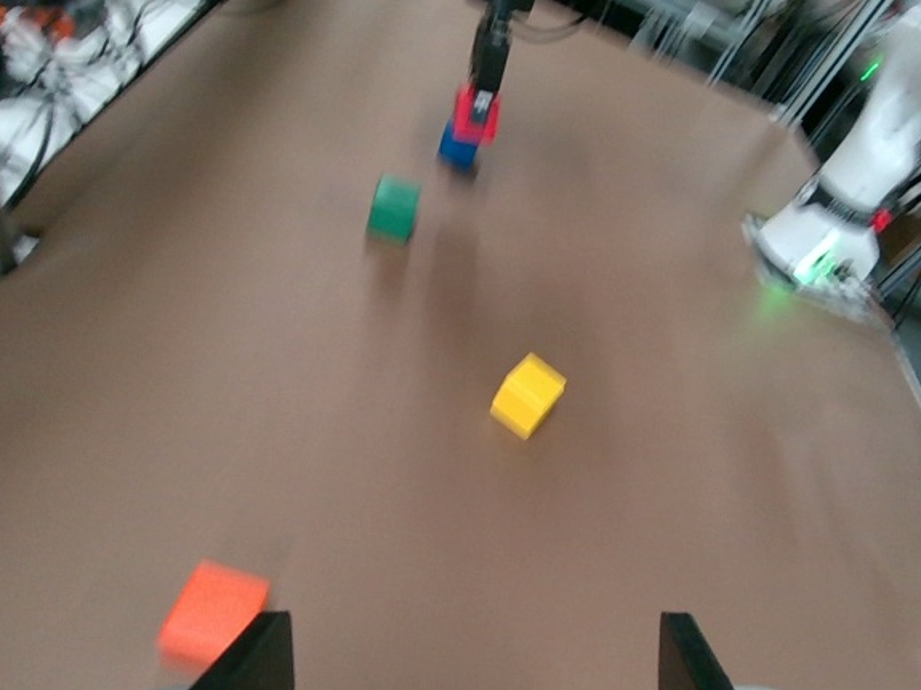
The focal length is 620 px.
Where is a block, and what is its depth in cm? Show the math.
Location: (529, 393)
Opposite edges: (504, 425), (548, 366)
Apparent size = sqrt((548 - 504)**2 + (425 - 366)**2) = 74 px
True size ~ 7.7 cm
Depth = focal length * true size / apparent size = 620 * 7.7 / 74 = 64.5 cm
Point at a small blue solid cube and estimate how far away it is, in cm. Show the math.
Location: (457, 152)
Opposite edges: (442, 136), (472, 163)
Apparent size = sqrt((472 - 442)**2 + (163 - 136)**2) = 40 px
True size ~ 5.6 cm
Depth = focal length * true size / apparent size = 620 * 5.6 / 40 = 86.8 cm
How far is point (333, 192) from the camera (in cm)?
79.0
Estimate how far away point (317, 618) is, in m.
0.47
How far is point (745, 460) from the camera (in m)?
0.76
